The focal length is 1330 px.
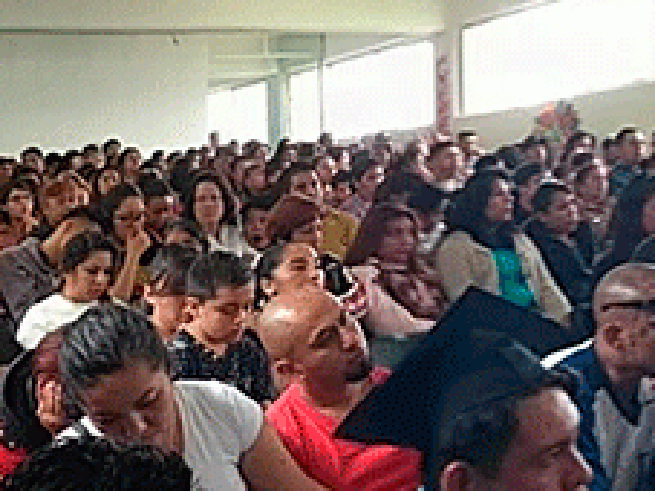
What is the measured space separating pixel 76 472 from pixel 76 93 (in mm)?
15846

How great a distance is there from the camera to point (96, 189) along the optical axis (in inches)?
351

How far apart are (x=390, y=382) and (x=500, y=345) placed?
16 centimetres

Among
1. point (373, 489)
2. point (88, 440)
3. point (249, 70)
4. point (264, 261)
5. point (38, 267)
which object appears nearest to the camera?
point (88, 440)

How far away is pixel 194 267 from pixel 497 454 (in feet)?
6.50

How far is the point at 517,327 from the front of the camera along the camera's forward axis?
1.87 metres

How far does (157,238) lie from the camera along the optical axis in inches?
251

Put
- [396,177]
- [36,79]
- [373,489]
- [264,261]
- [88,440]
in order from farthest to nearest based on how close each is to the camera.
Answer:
[36,79], [396,177], [264,261], [373,489], [88,440]

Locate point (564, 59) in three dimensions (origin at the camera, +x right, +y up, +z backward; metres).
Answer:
(2.54, 1.98, -14.41)

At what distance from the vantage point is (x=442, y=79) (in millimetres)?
16285

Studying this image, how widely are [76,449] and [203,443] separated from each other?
1136 millimetres

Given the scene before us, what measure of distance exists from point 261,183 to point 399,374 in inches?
281

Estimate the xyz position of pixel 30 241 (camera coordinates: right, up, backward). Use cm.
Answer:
(-133, 2, -601)

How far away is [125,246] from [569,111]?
8557 millimetres

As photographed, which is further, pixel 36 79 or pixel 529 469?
pixel 36 79

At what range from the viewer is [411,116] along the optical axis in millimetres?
17537

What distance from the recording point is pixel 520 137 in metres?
15.0

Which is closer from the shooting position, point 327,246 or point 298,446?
point 298,446

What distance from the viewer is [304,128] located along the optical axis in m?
20.1

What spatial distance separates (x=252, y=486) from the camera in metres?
2.64

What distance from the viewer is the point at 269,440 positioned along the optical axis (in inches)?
104

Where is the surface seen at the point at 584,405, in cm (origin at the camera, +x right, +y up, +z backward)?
(57, -36, -294)

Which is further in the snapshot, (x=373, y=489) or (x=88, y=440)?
(x=373, y=489)
